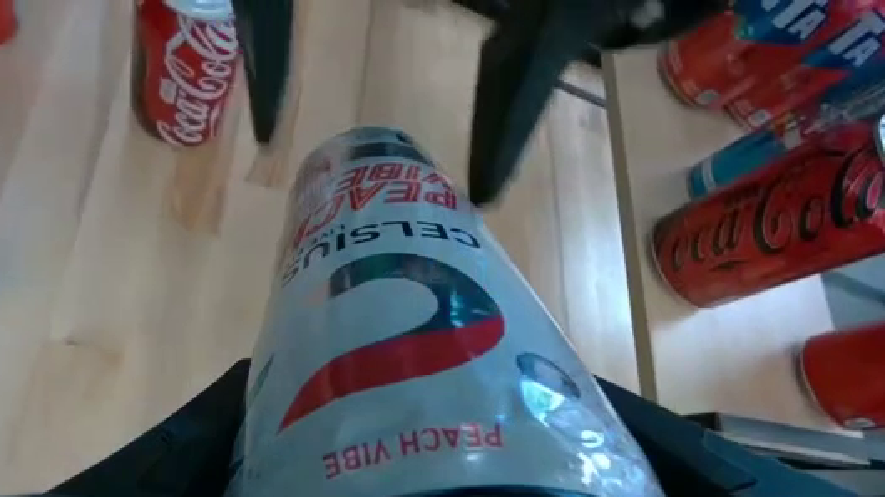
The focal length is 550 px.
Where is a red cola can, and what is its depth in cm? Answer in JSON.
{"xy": [854, 360], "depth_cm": 33.3}
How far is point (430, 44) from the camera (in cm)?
53.8
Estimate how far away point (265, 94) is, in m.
0.13
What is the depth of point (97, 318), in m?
0.33
